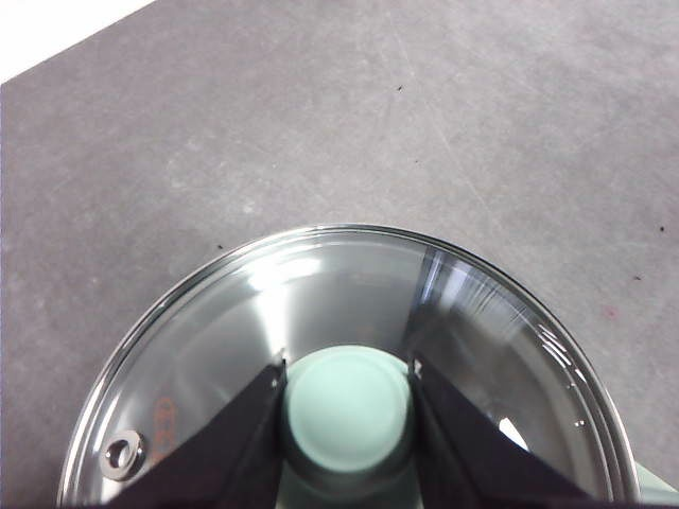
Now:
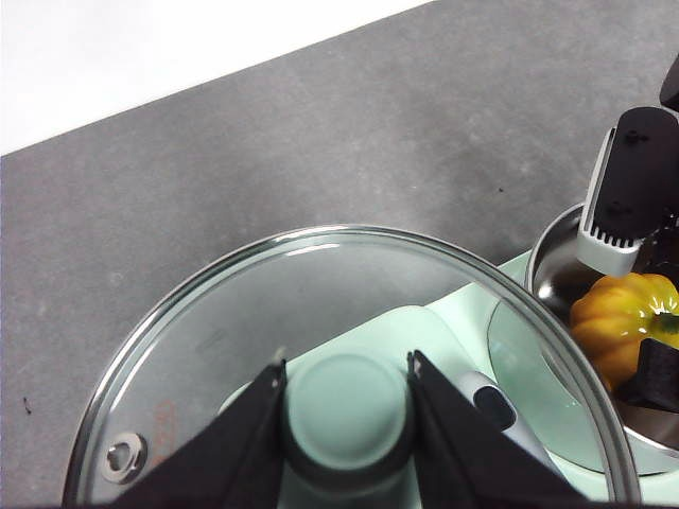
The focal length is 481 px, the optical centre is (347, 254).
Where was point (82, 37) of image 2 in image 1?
out of view
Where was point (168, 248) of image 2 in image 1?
out of view
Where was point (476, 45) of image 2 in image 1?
[170, 65]
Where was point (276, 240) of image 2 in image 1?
moved
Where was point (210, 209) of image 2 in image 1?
out of view
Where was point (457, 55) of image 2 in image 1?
[146, 83]
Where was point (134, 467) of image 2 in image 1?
moved
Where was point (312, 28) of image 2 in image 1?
out of view
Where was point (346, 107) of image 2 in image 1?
out of view
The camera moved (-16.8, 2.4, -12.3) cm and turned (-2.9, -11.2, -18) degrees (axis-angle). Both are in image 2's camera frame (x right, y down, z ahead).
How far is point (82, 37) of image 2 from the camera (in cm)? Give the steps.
In image 1: out of view, so can't triangulate
Depth ≈ 43.4 cm
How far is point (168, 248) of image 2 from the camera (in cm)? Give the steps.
In image 1: out of view, so can't triangulate
Depth ≈ 44.7 cm
